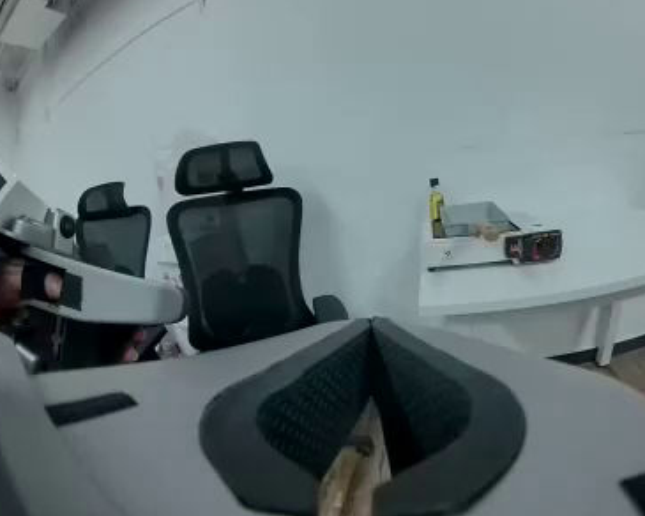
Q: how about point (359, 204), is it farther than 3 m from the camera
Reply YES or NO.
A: NO
